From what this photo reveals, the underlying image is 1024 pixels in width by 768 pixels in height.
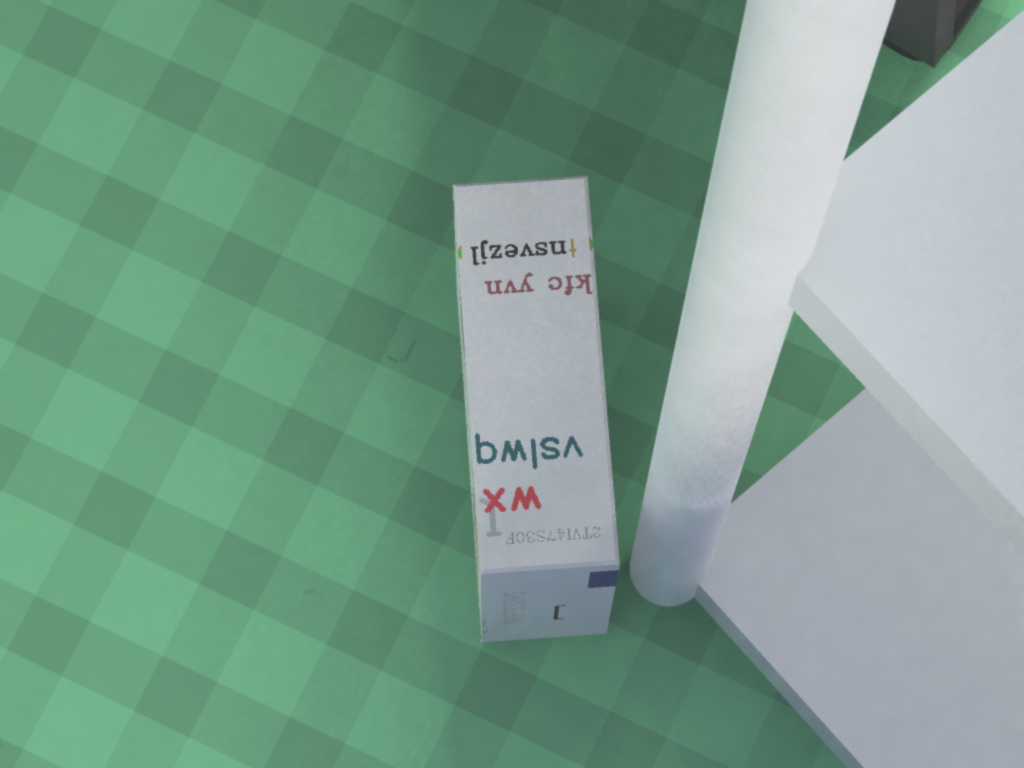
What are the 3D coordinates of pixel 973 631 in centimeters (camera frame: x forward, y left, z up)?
(66.9, -10.2, -5.5)

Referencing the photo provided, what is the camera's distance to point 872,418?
68.2 centimetres

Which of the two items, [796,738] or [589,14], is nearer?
[796,738]

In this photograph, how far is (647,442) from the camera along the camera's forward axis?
69.5 centimetres

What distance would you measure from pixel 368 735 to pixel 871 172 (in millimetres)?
258

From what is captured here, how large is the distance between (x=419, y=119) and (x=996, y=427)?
291 millimetres

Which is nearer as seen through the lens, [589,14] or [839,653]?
[839,653]

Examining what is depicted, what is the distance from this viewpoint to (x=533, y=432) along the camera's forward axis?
2.028ft

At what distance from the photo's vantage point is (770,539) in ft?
2.211

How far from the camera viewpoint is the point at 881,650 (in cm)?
66.7

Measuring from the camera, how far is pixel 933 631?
669mm

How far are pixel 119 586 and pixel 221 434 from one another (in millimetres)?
42

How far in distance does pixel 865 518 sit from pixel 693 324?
198 millimetres

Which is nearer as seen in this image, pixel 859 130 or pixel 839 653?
pixel 839 653

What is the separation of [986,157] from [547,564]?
0.586 feet

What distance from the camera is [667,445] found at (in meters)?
0.562

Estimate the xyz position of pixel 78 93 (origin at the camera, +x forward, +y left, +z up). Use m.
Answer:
(0.717, 0.102, 0.069)

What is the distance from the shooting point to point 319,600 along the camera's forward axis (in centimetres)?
68.5

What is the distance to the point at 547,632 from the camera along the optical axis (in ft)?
2.217

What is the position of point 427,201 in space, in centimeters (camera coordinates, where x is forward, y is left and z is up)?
(71.0, 2.0, 4.3)

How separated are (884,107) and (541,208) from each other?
12.3 cm
